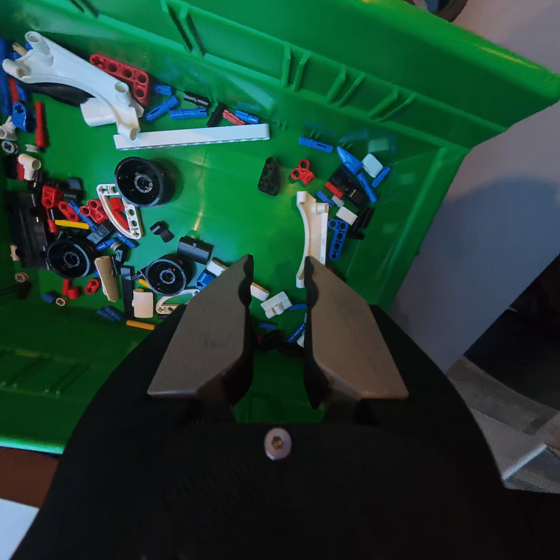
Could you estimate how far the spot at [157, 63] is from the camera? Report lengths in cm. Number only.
12.7
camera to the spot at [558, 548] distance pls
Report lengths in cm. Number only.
18.4
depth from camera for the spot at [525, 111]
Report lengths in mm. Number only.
88
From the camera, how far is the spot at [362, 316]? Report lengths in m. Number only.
0.088
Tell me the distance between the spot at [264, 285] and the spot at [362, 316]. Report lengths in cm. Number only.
12.3
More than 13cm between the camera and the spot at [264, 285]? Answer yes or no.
Yes.
